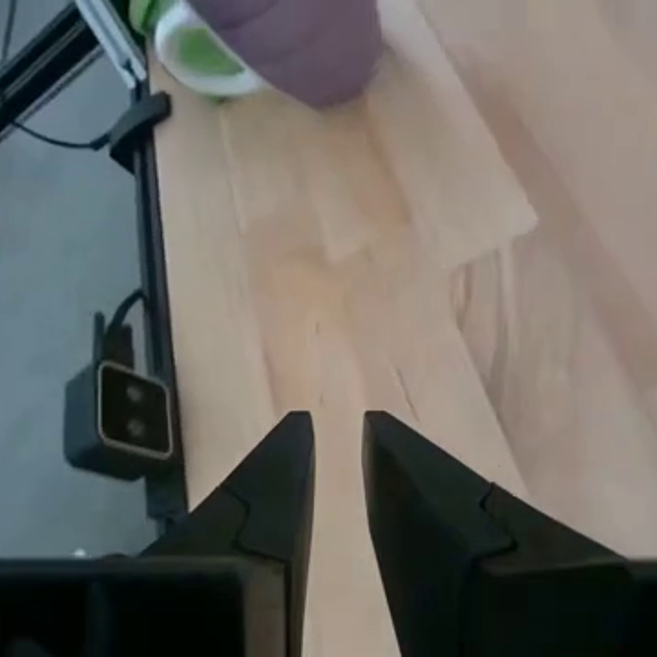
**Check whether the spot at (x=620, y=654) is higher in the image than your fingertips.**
No

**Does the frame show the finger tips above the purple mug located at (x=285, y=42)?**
No

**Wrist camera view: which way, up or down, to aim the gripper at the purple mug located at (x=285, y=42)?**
Up

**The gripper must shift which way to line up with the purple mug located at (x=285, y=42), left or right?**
Left

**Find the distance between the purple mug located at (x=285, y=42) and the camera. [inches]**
11.1 inches

